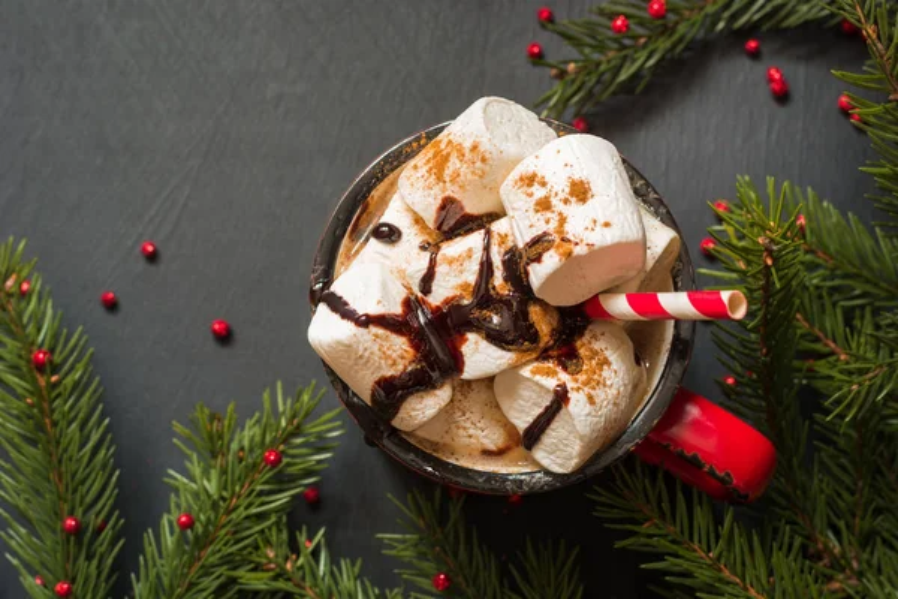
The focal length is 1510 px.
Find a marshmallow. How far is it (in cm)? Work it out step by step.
Pixel: (575, 219)
Opposite edges: (560, 138), (588, 297)
Apparent span = √((588 − 560)² + (297 − 138)²) = 161 px
Real span ≈ 3.4 cm
Distance = focal length × real span / apparent span = 1510 × 3.4 / 161 = 31.9 cm
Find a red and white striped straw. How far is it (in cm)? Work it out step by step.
Pixel: (668, 306)
Opposite edges: (584, 307), (747, 304)
Apparent span = √((747 − 584)² + (307 − 304)²) = 163 px
Real span ≈ 3.3 cm
Distance = focal length × real span / apparent span = 1510 × 3.3 / 163 = 30.6 cm
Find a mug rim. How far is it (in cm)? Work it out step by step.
Pixel: (466, 472)
Opposite edges: (319, 241), (651, 427)
Apparent span = √((651 − 319)² + (427 − 241)²) = 381 px
Real span ≈ 8.7 cm
Distance = focal length × real span / apparent span = 1510 × 8.7 / 381 = 34.5 cm
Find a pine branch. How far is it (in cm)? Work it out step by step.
Pixel: (773, 346)
Opposite edges: (749, 181), (820, 562)
Apparent span = √((820 − 749)² + (562 − 181)²) = 388 px
Real span ≈ 9.0 cm
Distance = focal length × real span / apparent span = 1510 × 9.0 / 388 = 35.0 cm
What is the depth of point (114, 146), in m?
0.409
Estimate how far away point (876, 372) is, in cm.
32.9
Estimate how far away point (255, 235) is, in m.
0.404
